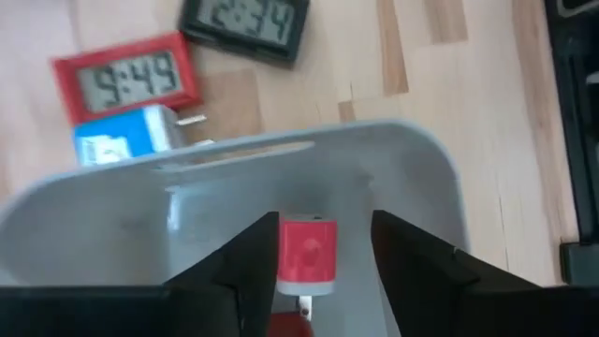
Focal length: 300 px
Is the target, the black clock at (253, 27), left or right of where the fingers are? left
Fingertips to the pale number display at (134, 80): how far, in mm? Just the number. 122
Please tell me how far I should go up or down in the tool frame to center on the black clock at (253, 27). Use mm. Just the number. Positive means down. -72
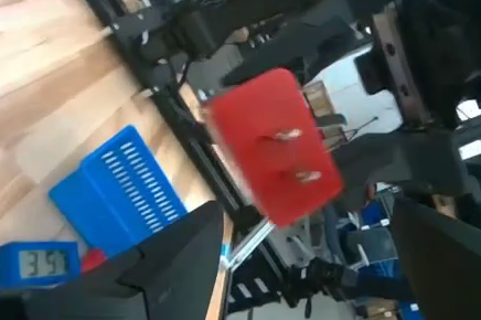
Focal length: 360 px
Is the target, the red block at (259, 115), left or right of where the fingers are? left
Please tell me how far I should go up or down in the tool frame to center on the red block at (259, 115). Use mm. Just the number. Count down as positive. -28
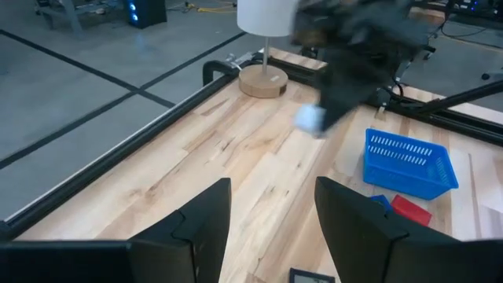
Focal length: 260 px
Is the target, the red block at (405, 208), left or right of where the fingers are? right
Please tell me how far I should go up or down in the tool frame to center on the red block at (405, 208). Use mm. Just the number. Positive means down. 199
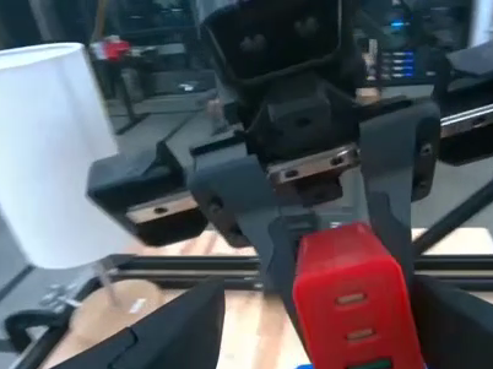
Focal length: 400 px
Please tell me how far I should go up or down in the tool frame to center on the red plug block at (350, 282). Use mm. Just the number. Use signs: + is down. -7
